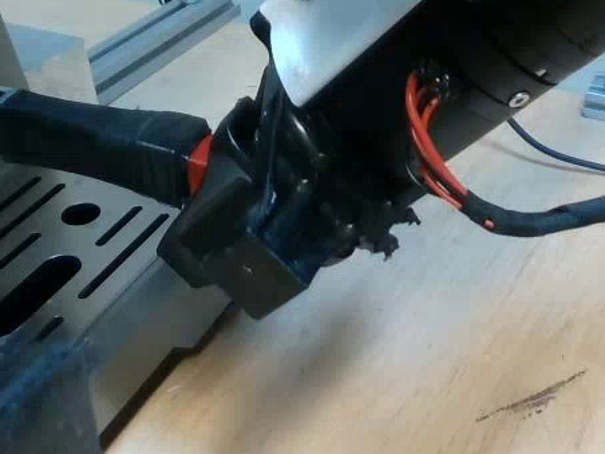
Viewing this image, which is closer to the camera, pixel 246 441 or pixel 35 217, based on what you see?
pixel 246 441

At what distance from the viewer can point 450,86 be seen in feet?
0.785

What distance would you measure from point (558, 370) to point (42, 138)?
0.861 ft

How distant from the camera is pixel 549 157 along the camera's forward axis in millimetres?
550

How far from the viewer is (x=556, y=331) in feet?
1.371

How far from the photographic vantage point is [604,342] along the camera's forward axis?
1.349 feet

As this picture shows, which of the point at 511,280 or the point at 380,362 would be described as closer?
the point at 380,362

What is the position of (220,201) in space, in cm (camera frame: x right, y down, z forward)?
(-2.5, -0.8, 24.7)

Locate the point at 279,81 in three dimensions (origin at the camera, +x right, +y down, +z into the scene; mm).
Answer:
(-7, -44, 243)

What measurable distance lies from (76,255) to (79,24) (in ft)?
1.348

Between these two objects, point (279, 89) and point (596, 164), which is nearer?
point (279, 89)

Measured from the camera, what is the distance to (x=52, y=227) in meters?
0.408

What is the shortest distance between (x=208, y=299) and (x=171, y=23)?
34.8 cm

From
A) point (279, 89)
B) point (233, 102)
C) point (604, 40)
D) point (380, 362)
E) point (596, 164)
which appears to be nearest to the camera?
point (604, 40)

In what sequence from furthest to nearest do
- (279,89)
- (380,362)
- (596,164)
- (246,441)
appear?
(596,164)
(380,362)
(246,441)
(279,89)

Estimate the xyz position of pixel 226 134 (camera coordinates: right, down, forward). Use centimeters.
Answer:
(-2.4, -2.9, 25.7)

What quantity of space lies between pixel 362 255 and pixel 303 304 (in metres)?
0.053

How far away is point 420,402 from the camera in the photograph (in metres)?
0.385

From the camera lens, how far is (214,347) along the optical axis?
41.7cm

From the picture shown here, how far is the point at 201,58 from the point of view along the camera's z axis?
68.2cm

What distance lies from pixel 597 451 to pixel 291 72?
23.4cm

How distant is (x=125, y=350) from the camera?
1.166 feet

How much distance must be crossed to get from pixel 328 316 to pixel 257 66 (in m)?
0.301
